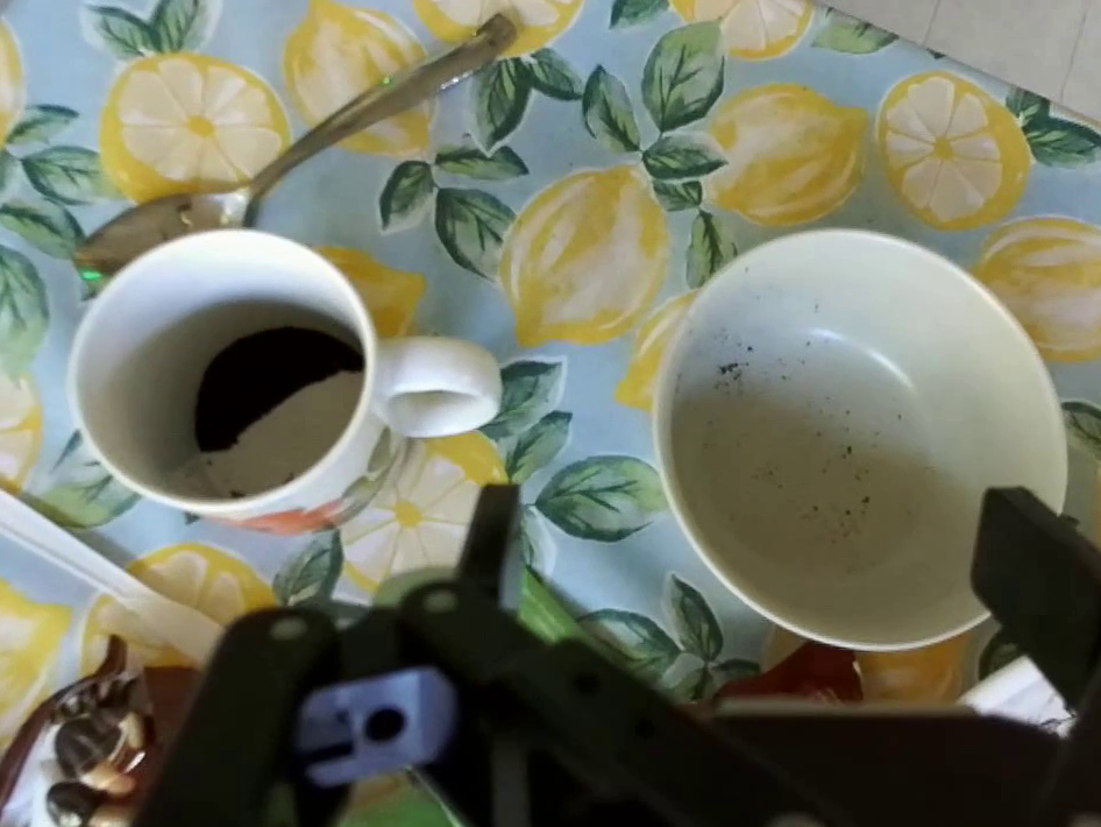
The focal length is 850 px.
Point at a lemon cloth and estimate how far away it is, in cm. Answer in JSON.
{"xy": [681, 129], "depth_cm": 37.7}
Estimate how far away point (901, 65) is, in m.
0.401
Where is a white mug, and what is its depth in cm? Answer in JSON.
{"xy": [232, 283], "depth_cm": 27.5}
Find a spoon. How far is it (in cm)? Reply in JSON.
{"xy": [185, 213], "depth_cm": 32.9}
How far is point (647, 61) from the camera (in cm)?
38.7
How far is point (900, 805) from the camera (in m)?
0.083
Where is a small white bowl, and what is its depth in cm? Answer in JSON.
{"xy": [857, 397], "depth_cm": 35.1}
